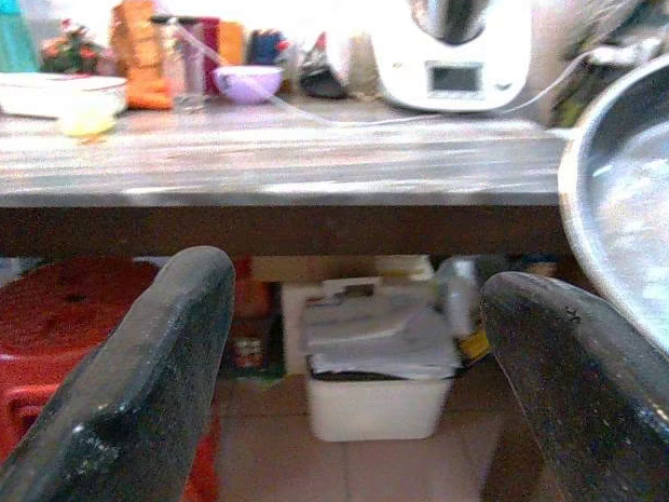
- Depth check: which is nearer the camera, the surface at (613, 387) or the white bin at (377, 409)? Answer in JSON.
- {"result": "surface at (613, 387)"}
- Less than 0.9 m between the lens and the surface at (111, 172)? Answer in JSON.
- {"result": true}
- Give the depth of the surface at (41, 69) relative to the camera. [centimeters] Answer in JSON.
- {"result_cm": 84.3}
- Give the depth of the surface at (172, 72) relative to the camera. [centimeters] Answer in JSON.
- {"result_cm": 74.4}
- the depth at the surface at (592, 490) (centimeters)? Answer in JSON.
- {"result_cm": 6.8}
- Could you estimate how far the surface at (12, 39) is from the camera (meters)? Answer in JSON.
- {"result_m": 0.787}
